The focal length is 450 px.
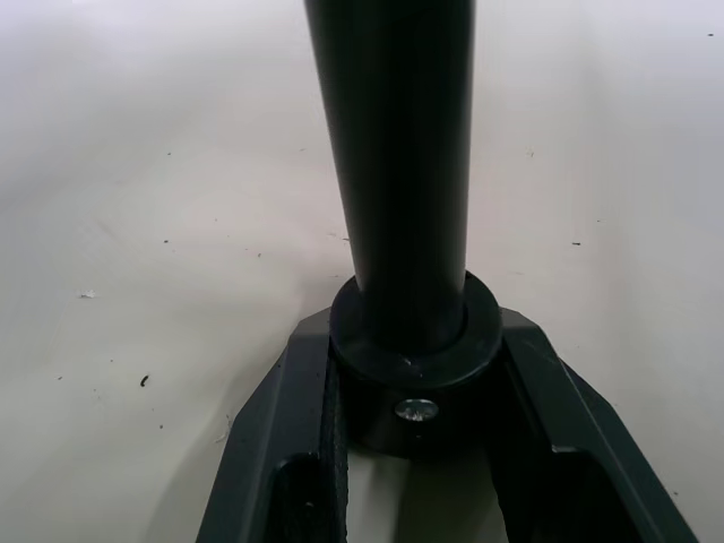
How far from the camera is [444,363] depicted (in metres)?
0.068

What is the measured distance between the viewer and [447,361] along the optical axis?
68mm

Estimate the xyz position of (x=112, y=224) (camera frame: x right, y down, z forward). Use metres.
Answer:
(-0.078, -0.014, 0.137)

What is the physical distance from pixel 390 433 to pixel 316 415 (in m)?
0.019

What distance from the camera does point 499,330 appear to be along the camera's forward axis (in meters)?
0.072

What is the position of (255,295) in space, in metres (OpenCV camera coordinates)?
(-0.027, 0.006, 0.114)

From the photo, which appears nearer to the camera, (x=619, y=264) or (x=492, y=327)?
(x=492, y=327)

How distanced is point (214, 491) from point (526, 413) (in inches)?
1.70

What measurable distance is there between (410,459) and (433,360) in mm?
26

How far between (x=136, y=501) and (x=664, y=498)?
88 millimetres

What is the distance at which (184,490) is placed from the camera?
0.276 ft

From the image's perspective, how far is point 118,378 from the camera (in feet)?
0.328

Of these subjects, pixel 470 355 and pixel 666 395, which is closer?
pixel 470 355

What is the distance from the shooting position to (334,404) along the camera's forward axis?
0.220ft

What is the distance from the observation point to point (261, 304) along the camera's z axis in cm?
11.1

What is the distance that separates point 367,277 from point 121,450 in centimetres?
6.6

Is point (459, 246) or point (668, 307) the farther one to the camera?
point (668, 307)

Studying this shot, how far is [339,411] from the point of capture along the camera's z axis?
7.2cm

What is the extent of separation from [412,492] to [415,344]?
0.109 ft

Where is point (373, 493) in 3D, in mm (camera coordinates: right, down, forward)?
(2, 42, 83)

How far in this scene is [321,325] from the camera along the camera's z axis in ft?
0.259
